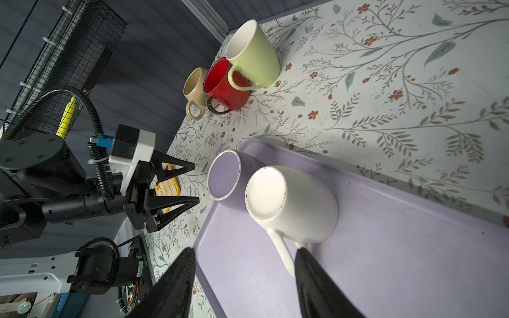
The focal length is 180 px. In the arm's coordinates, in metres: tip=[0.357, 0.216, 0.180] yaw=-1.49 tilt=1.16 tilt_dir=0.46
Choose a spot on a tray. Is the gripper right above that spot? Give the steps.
Tray: pixel (414, 259)
Spot straight below the gripper: (336, 264)
Gap right in the picture ≈ 0.071 m
Gap up in the picture ≈ 0.002 m
Picture right, in the arm's axes = (cos(yaw), sin(yaw)) = (cos(-1.49), sin(-1.49)) = (0.081, -0.997)
Picture up, in the arm's axes = (-sin(yaw), cos(yaw)) = (0.997, 0.081)
Move = gap right × picture right + gap up × picture up = 0.071 × (0.081, -0.997) + 0.002 × (0.997, 0.081) = (0.008, -0.071) m
Target = tip + move = (0.357, 0.216) + (0.008, -0.071) = (0.365, 0.145) m
Distance to move = √(0.008² + (-0.071)²) = 0.071 m
Lined up (within 0.02 m)? 0.071 ≥ 0.02, so no
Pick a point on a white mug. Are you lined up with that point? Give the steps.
White mug: pixel (290, 203)
Spot straight below the gripper: (336, 264)
Gap right in the picture ≈ -0.001 m
Gap up in the picture ≈ 0.044 m
Picture right, in the arm's axes = (cos(yaw), sin(yaw)) = (cos(-1.49), sin(-1.49)) = (0.081, -0.997)
Picture up, in the arm's axes = (-sin(yaw), cos(yaw)) = (0.997, 0.081)
Move = gap right × picture right + gap up × picture up = -0.001 × (0.081, -0.997) + 0.044 × (0.997, 0.081) = (0.044, 0.005) m
Target = tip + move = (0.357, 0.216) + (0.044, 0.005) = (0.401, 0.221) m
Distance to move = √(0.044² + 0.005²) = 0.044 m
Lined up (within 0.02 m)? 0.044 ≥ 0.02, so no
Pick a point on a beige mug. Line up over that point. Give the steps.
Beige mug: pixel (195, 95)
Spot straight below the gripper: (336, 264)
Gap right in the picture ≈ -0.240 m
Gap up in the picture ≈ 0.370 m
Picture right, in the arm's axes = (cos(yaw), sin(yaw)) = (cos(-1.49), sin(-1.49)) = (0.081, -0.997)
Picture up, in the arm's axes = (-sin(yaw), cos(yaw)) = (0.997, 0.081)
Move = gap right × picture right + gap up × picture up = -0.240 × (0.081, -0.997) + 0.370 × (0.997, 0.081) = (0.349, 0.269) m
Target = tip + move = (0.357, 0.216) + (0.349, 0.269) = (0.706, 0.485) m
Distance to move = √(0.349² + 0.269²) = 0.441 m
Lined up before the move (within 0.02 m)? 0.441 ≥ 0.02, so no
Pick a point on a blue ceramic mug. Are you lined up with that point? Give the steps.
Blue ceramic mug: pixel (234, 166)
Spot straight below the gripper: (336, 264)
Gap right in the picture ≈ -0.085 m
Gap up in the picture ≈ 0.114 m
Picture right, in the arm's axes = (cos(yaw), sin(yaw)) = (cos(-1.49), sin(-1.49)) = (0.081, -0.997)
Picture up, in the arm's axes = (-sin(yaw), cos(yaw)) = (0.997, 0.081)
Move = gap right × picture right + gap up × picture up = -0.085 × (0.081, -0.997) + 0.114 × (0.997, 0.081) = (0.107, 0.094) m
Target = tip + move = (0.357, 0.216) + (0.107, 0.094) = (0.464, 0.310) m
Distance to move = √(0.107² + 0.094²) = 0.142 m
Lined up (within 0.02 m)? 0.142 ≥ 0.02, so no
